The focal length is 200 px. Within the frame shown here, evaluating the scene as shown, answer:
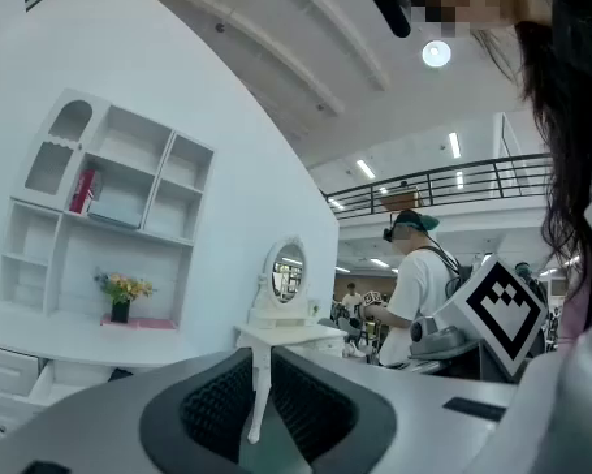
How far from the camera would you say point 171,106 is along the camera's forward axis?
1127 millimetres

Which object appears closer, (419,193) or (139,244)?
(139,244)

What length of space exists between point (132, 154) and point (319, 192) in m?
1.986

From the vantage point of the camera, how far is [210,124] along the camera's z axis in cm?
137.4

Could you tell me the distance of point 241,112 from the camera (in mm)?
1628

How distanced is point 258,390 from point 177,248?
42.51 inches

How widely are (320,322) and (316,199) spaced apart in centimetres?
142.4

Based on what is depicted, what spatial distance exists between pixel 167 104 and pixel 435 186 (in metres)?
4.817

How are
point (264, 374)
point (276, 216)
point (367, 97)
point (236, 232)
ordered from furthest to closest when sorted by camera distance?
point (367, 97) > point (276, 216) > point (236, 232) > point (264, 374)

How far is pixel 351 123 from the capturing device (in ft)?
16.924

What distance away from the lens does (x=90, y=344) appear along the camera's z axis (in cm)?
41.7

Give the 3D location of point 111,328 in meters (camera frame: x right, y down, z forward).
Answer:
(-0.861, 0.429, 0.616)

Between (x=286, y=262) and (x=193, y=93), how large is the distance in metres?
1.716

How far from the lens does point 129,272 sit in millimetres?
880

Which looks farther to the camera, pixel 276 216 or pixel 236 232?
pixel 276 216

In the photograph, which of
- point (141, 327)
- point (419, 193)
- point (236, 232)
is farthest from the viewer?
point (419, 193)

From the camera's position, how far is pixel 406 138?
15.428 feet

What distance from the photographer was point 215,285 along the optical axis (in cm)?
131.4

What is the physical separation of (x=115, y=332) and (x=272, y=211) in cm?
150.8

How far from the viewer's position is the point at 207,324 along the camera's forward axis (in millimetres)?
1235

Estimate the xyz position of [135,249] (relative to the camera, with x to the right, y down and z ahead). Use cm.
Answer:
(-93.8, 5.7, 92.5)

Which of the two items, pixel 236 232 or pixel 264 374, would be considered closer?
pixel 264 374

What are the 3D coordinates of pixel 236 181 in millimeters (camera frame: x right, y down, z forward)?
(-473, -458, 1524)
